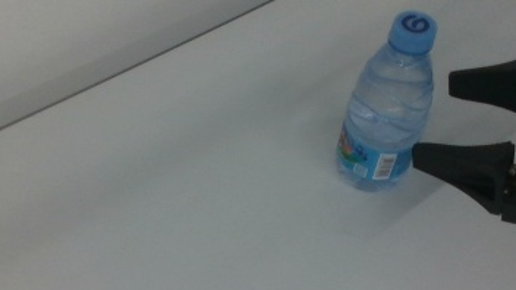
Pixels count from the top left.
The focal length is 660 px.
The breadth of the blue cap at x=412, y=31 is about 30 mm.
The estimated width of the bottle at x=390, y=100 is 58 mm.
